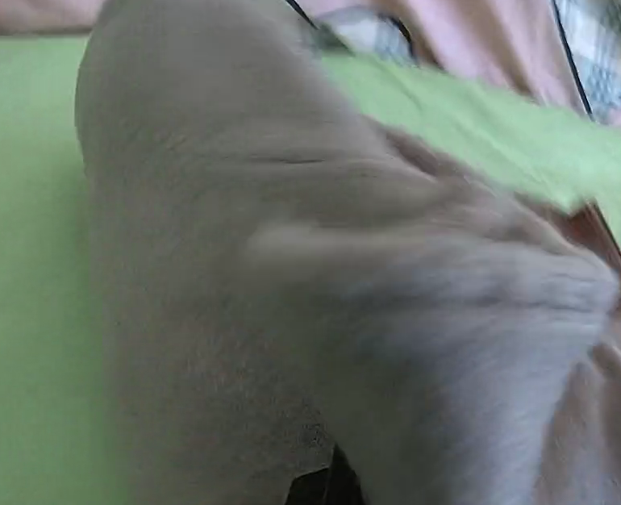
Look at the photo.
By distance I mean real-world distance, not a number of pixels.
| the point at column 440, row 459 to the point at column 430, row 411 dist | 1 centimetre. |
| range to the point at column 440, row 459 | 8 centimetres. |
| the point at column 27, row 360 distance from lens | 19 centimetres. |
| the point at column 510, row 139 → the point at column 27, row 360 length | 38 centimetres. |
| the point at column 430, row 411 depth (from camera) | 8 centimetres. |
